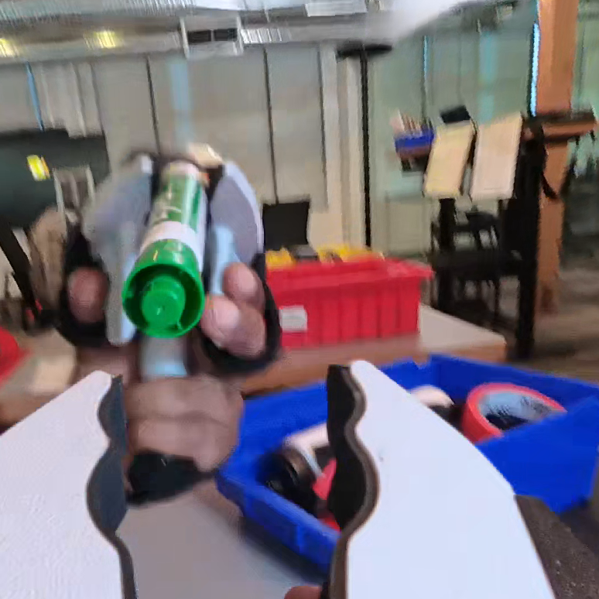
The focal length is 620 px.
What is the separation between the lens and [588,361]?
11.609 feet

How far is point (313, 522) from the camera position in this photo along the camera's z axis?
0.444 meters

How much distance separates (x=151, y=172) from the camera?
0.214m

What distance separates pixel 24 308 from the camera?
12.959 feet
